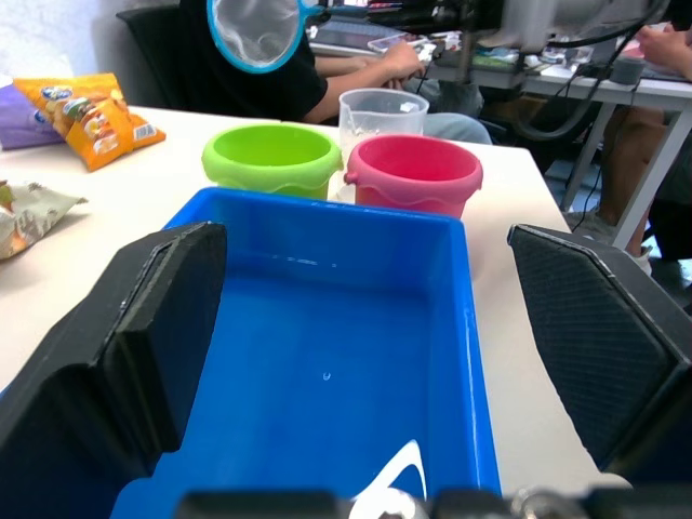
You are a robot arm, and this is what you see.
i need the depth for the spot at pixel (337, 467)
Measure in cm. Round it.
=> 22 cm
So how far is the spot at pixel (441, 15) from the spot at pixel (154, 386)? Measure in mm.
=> 359 mm
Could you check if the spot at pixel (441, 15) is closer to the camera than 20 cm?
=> no
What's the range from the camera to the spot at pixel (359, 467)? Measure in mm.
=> 219 mm
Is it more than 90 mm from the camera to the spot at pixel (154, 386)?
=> no
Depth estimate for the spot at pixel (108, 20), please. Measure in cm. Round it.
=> 90 cm
